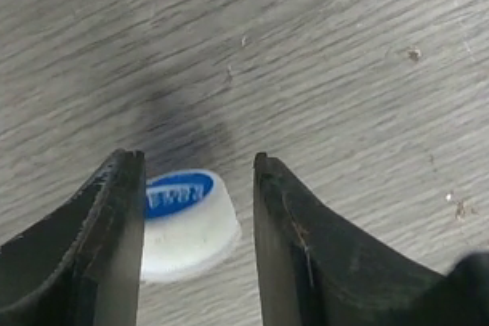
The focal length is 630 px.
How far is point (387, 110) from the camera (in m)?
0.170
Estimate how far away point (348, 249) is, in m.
0.088
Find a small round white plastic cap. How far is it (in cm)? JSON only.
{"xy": [194, 232], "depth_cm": 16.8}
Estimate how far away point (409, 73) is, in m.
0.167
